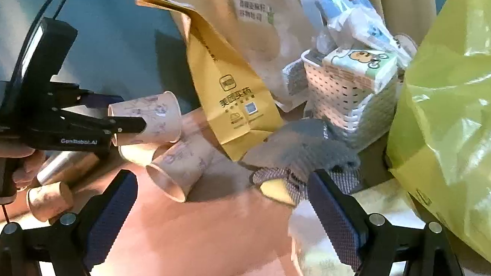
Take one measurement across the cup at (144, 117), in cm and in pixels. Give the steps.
Real size ≈ 5.7 cm
Endpoints: (141, 97), (149, 142)
Size in pixels = √((149 − 141)² + (142 − 97)²) = 46 px
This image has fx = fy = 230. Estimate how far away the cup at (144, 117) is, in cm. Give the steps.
Distance from the camera = focal length × real size / size in pixels = 230 × 5.7 / 46 = 28.5 cm
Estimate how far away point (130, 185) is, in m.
0.101
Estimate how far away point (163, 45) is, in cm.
44.4
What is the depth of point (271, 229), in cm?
23.1
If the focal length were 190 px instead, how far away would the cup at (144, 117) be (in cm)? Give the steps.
Distance from the camera = focal length × real size / size in pixels = 190 × 5.7 / 46 = 23.5 cm
